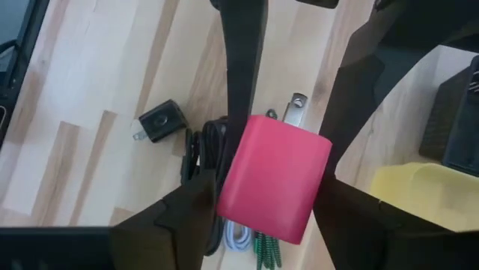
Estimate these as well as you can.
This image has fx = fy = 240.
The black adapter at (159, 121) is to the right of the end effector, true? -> Nope
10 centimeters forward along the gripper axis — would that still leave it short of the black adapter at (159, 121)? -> Yep
